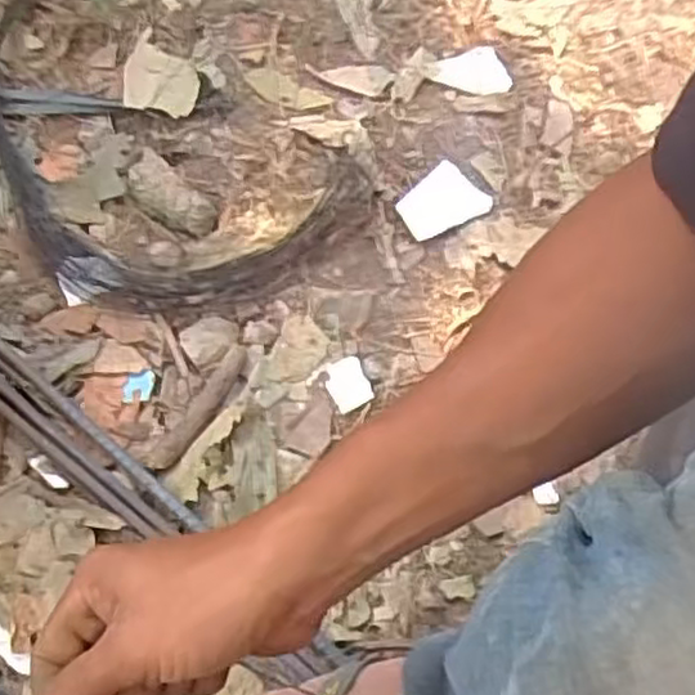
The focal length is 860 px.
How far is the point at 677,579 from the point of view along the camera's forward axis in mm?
209

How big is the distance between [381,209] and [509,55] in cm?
21.9

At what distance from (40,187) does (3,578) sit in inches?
13.77

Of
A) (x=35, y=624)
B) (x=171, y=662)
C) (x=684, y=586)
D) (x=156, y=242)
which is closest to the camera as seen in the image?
(x=684, y=586)

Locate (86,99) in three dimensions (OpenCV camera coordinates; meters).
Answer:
(-0.253, -0.241, 0.811)

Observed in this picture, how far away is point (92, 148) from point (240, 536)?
1.798ft

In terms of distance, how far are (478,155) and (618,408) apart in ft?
1.60

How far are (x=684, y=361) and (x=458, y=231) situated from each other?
42.0 cm

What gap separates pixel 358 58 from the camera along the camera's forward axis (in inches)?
33.43

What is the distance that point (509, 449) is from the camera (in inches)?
14.53

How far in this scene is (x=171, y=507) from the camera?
0.67 metres

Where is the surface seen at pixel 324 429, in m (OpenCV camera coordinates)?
(-0.020, 0.067, 0.713)

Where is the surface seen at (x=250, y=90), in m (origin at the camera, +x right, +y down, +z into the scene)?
(-0.095, -0.248, 0.822)

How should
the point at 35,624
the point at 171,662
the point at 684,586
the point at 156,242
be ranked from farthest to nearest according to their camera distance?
the point at 156,242
the point at 35,624
the point at 171,662
the point at 684,586

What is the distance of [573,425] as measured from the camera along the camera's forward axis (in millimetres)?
372

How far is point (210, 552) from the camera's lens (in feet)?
1.17

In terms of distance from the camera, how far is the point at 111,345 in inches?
28.53

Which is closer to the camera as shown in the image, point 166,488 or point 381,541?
point 381,541

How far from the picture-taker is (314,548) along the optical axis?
0.36m

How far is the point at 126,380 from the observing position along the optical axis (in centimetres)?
71.6

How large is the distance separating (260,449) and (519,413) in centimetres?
36.1

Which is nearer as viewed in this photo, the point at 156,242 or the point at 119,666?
the point at 119,666

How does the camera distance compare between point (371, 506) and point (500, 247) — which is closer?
point (371, 506)
